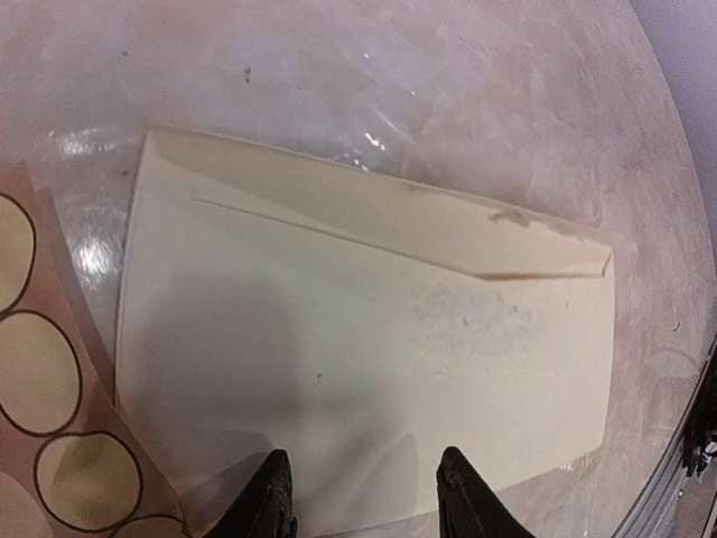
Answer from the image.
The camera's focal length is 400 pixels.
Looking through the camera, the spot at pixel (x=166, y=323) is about 8.7 cm away.
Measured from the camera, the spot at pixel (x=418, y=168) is 12.9 cm away.
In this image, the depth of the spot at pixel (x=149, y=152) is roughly 8.9 cm.
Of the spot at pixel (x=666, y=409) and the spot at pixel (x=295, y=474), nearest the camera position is the spot at pixel (x=295, y=474).
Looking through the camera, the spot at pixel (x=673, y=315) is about 25.9 cm away.
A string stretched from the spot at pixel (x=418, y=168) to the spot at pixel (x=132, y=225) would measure 9.0 cm.
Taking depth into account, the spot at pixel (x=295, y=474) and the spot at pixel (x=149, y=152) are 9.4 cm apart.
